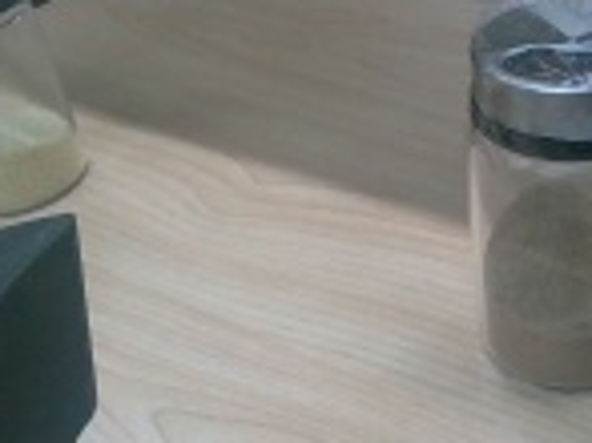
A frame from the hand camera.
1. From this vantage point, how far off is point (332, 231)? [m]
Roughly 0.39 m
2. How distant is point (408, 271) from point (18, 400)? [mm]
Roughly 280 mm
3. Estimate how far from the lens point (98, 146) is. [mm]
Roughly 484 mm
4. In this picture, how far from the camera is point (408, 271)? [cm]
Roughly 35 cm
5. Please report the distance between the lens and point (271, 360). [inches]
Roughly 13 in
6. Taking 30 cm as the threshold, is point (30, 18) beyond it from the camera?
Yes
